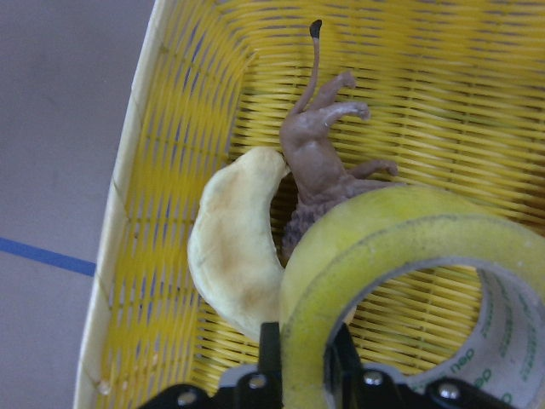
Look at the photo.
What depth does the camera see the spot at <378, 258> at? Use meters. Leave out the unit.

0.125

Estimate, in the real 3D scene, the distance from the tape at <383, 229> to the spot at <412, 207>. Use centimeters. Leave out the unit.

1.6

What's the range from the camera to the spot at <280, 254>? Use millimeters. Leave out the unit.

223

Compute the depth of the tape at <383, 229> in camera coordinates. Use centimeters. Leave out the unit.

12.5

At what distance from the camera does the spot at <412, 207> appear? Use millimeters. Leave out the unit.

133

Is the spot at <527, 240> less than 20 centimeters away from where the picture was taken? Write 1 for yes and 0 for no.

1

